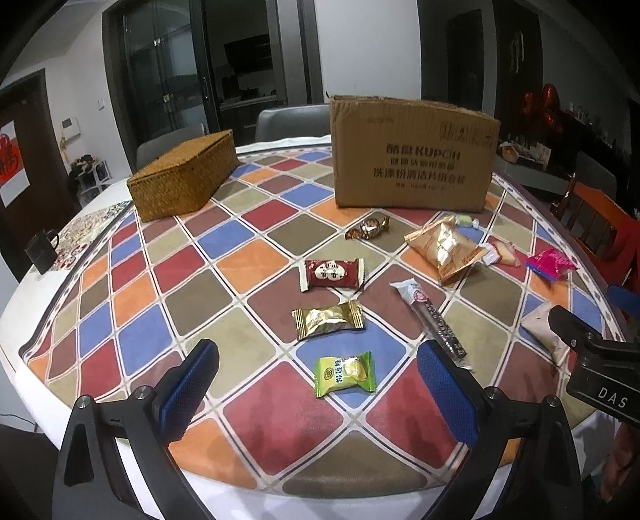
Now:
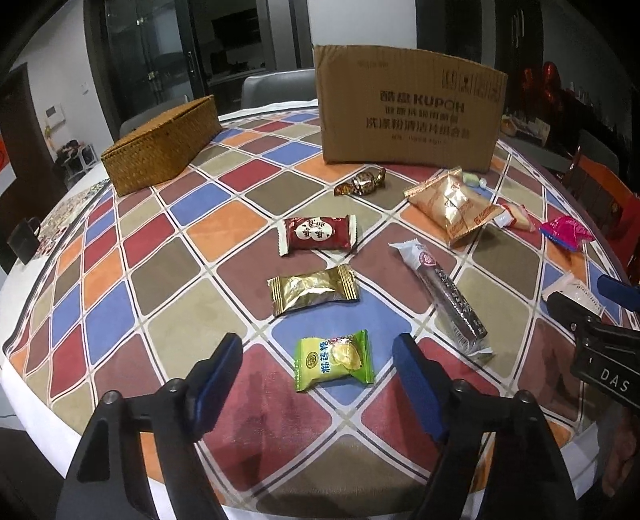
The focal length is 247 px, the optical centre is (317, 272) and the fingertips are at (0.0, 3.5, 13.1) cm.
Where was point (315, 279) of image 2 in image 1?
[331, 312]
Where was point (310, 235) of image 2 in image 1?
[326, 275]
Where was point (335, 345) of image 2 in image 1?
[346, 362]
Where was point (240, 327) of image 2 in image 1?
[269, 348]
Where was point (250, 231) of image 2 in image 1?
[275, 268]
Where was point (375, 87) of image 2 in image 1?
[381, 141]
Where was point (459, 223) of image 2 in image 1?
[448, 265]
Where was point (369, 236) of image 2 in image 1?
[374, 276]
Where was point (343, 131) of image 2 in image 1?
[353, 180]
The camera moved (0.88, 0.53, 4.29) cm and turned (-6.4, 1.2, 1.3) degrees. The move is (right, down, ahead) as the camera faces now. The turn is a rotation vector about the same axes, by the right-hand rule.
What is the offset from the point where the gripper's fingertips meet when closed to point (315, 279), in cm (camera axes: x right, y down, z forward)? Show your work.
In image 1: (331, 312)
Lens distortion: small
With the camera's turn undone = (331, 312) rotated by (6.4, -1.2, -1.3) degrees = (326, 284)
Shift in x = 326 - 315 = 11 px
Pixels from centre = 326 - 317 = 9 px
Depth = (focal length * move right - pixels from centre * move ahead) / shift = (247 * 0.88 - 9 * 4.29) / 11 = (217.36 - 38.61) / 11 = 178.75 / 11 = 16.2 cm
Right of the camera = (x - centre x) * depth / focal length = (315 - 317) * 16.2 / 247 = -0.1 cm
Down from the camera = (y - centre y) * depth / focal length = (279 - 272) * 16.2 / 247 = 0.5 cm
From the fingertips = (right, down, depth) - fingertips = (-0.1, 0.5, 16.2) - (0.0, 3.5, 13.1) = (-0.1, -3.0, 3.1) cm
Is that point where the fingertips would close? no
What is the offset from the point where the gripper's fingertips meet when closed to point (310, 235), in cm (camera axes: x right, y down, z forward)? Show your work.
In image 1: (326, 275)
Lens distortion: too large to triangulate
Depth ≈ 17.8 cm
Right of the camera = (x - centre x) * depth / focal length = (310 - 317) * 17.8 / 247 = -0.5 cm
Down from the camera = (y - centre y) * depth / focal length = (235 - 272) * 17.8 / 247 = -2.7 cm
From the fingertips = (right, down, depth) - fingertips = (-0.5, -2.7, 17.8) - (0.0, 3.5, 13.1) = (-0.5, -6.2, 4.7) cm
Is that point where the fingertips would close? no
